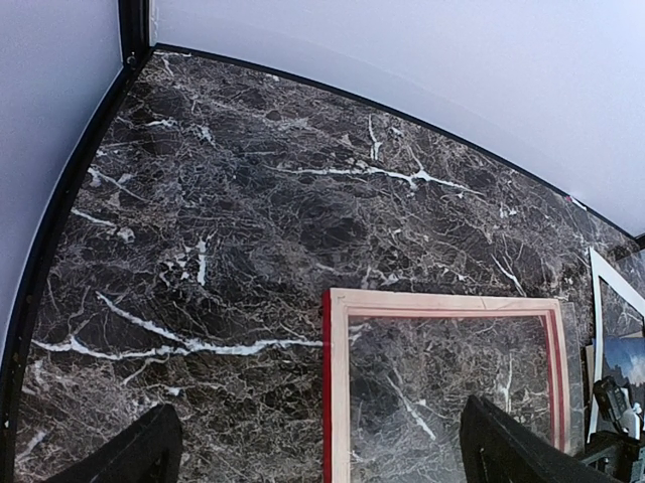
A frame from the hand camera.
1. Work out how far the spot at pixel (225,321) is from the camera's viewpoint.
About 26.8cm
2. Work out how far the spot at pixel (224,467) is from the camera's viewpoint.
About 22.3cm
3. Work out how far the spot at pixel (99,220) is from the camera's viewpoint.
About 26.1cm
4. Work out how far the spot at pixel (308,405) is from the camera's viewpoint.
About 26.4cm
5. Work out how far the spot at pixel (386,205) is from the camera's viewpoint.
About 36.3cm
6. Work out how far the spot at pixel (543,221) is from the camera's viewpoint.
About 46.2cm
